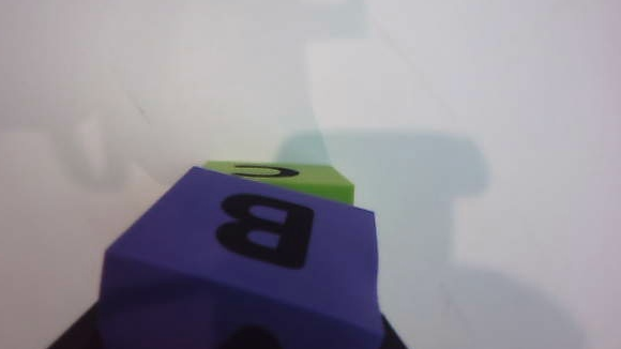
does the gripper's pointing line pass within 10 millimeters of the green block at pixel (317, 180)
nope
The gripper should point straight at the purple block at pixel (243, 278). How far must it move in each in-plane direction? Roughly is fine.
2 millimeters to the right and 16 millimeters up
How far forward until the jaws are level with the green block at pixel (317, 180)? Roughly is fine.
about 62 millimeters
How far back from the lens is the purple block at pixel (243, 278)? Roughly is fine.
about 83 millimeters
